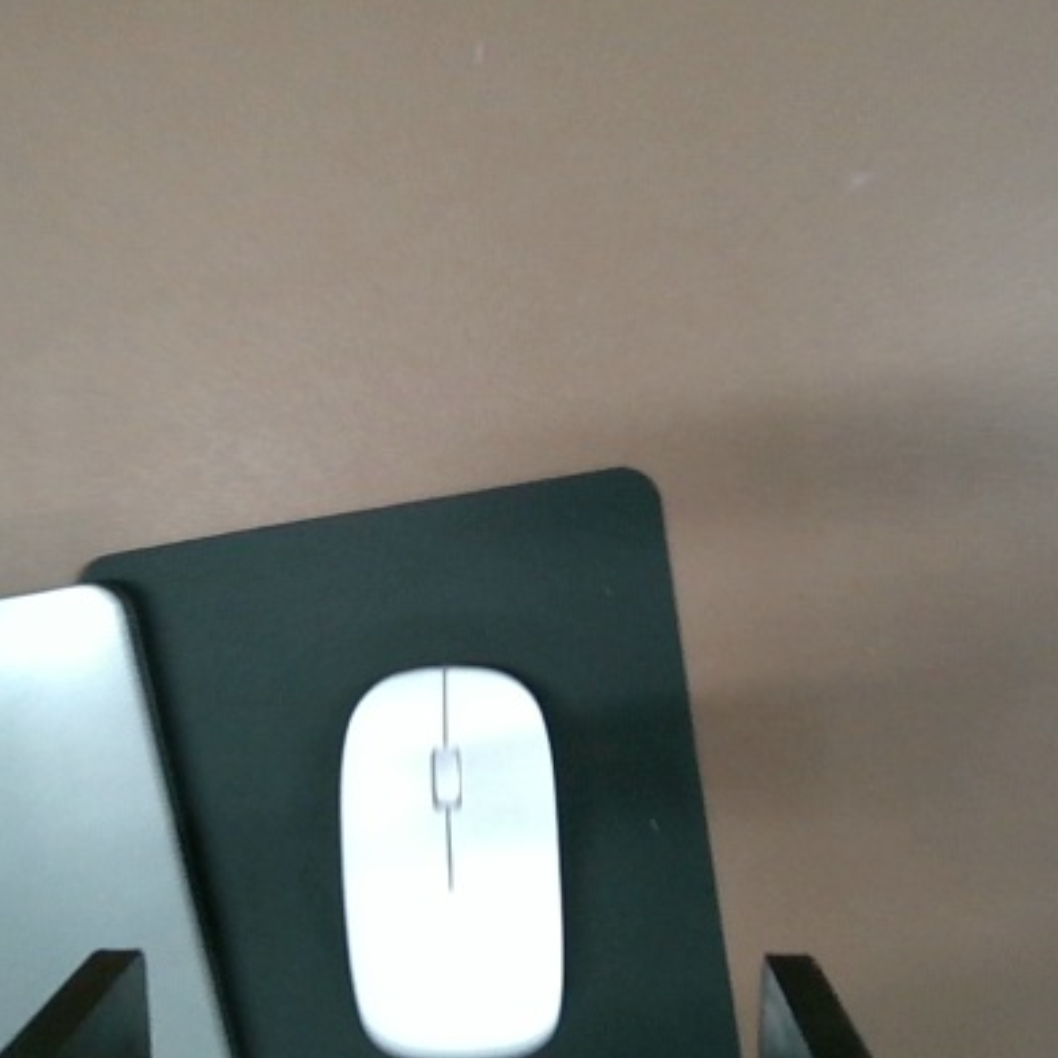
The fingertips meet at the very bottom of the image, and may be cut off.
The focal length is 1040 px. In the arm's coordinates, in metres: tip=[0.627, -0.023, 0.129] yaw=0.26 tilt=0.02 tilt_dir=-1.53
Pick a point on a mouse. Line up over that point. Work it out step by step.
Mouse: at (449, 863)
Spot straight below the gripper: (482, 803)
Error right in the image ≈ -0.008 m
Error up in the image ≈ -0.016 m
Image right, in the arm's axes = (cos(yaw), sin(yaw)) = (cos(0.26), sin(0.26)) = (0.966, 0.257)
Image up, in the arm's axes = (-sin(yaw), cos(yaw)) = (-0.257, 0.966)
Move = error right × image right + error up × image up = -0.008 × (0.966, 0.257) + (-0.016) × (-0.257, 0.966) = (-0.004, -0.018) m
New position = tip + move = (0.627, -0.023) + (-0.004, -0.018) = (0.623, -0.041) m
Distance to move = √((-0.004)² + (-0.018)²) = 0.018 m
Lined up to begin with (within 0.02 m)? 0.018 < 0.02, so yes
